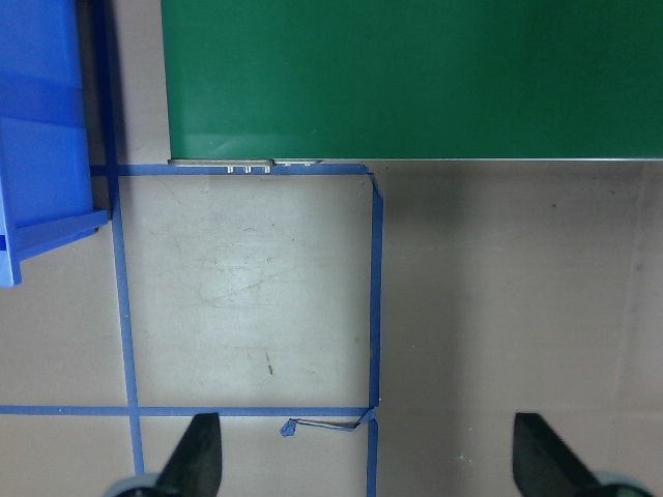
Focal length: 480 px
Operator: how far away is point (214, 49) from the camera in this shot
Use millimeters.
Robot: 350 mm
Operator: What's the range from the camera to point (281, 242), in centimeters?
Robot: 44.9 cm
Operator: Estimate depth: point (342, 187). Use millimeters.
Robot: 438 mm
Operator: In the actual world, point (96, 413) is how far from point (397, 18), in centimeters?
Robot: 45.9 cm
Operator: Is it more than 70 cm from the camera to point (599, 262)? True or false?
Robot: false
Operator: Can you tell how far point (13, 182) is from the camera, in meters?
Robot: 0.327 m
